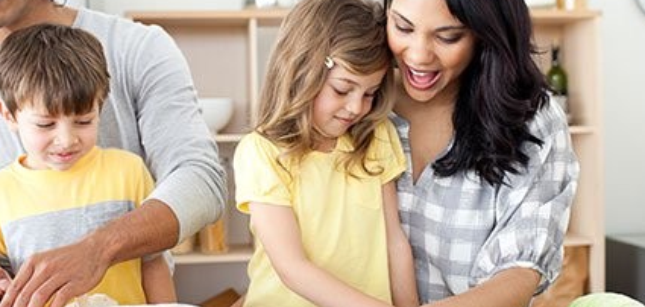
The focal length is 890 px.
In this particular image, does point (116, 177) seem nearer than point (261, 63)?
Yes

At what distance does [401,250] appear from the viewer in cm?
163

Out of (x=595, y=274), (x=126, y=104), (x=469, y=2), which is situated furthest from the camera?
(x=595, y=274)

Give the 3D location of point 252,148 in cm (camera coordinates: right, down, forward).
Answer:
(-13, -1, 161)

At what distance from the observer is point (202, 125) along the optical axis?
1705 millimetres

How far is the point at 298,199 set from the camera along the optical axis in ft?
5.26

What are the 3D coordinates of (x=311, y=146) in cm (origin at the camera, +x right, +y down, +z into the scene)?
(-2, -1, 163)

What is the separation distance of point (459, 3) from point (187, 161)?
0.56 metres

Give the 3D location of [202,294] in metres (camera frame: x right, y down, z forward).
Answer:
(-0.52, 0.61, 3.85)

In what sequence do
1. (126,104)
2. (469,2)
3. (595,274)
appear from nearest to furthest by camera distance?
(469,2), (126,104), (595,274)

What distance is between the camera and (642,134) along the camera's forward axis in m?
4.12

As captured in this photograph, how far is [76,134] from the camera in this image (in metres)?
1.51

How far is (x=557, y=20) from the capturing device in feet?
12.2

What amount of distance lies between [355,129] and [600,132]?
229 centimetres

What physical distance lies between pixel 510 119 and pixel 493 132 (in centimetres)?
4

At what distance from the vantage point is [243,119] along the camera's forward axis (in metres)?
3.83

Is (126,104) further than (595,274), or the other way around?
(595,274)

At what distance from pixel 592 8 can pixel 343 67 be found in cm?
277

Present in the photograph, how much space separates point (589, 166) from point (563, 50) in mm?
542

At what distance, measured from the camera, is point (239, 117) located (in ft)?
12.5

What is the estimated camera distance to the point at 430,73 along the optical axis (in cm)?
149

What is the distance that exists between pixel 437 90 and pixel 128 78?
0.59 m

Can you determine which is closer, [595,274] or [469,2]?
[469,2]
